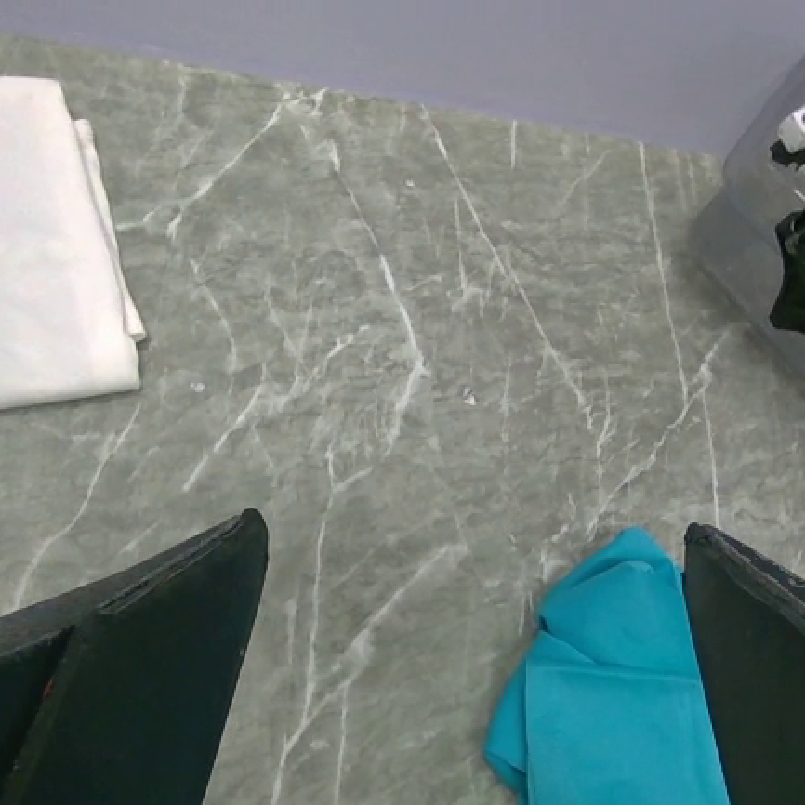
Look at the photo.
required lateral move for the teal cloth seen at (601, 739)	right
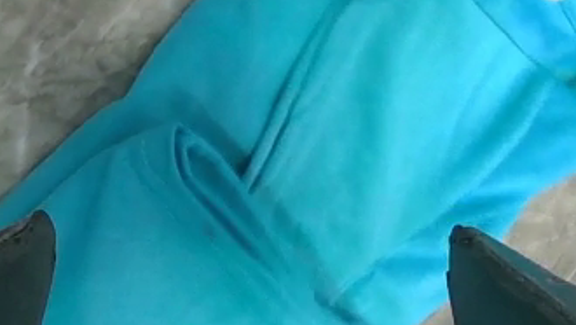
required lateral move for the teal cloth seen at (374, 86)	right
